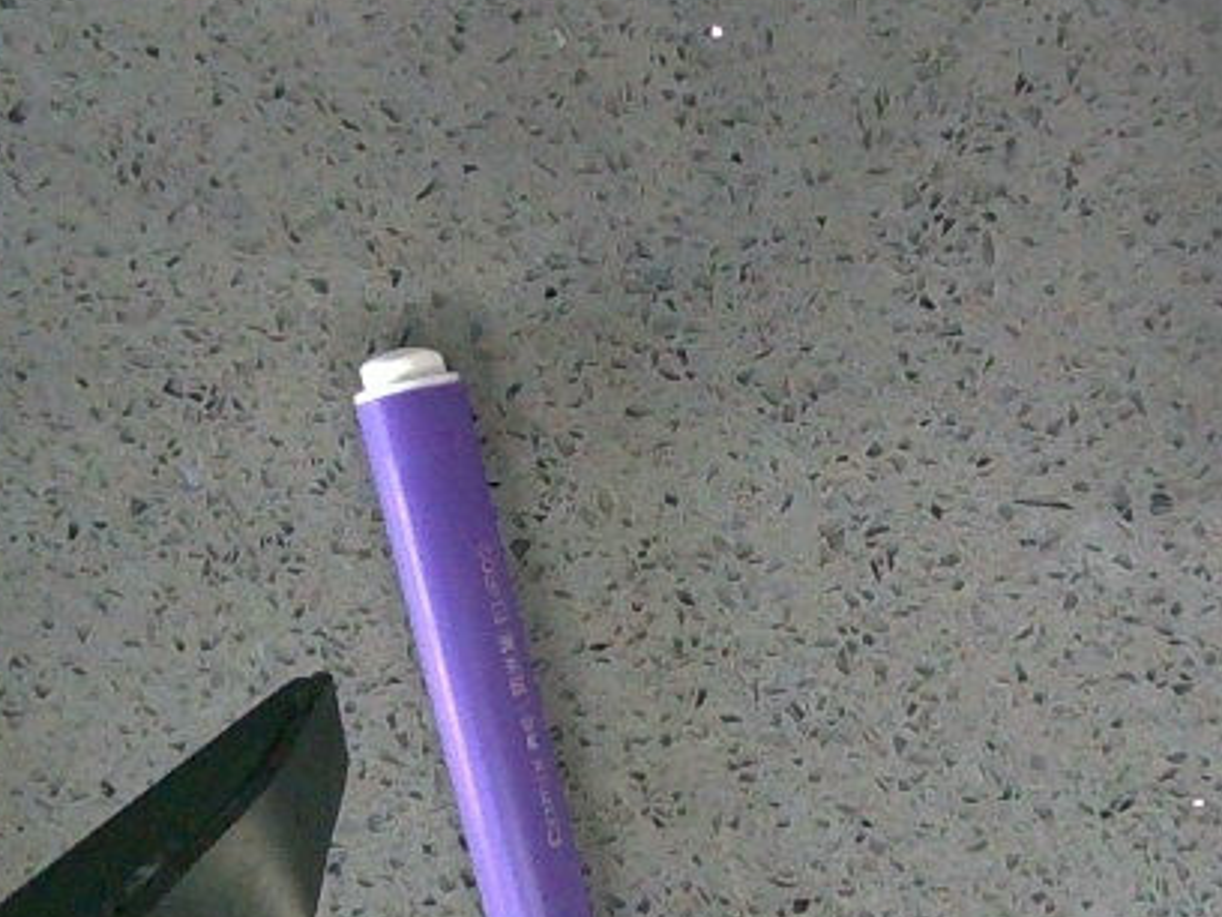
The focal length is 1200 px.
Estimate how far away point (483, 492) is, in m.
0.172
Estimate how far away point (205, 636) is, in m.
0.181
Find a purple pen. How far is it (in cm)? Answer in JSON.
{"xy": [414, 412], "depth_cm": 16.6}
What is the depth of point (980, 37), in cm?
17.2
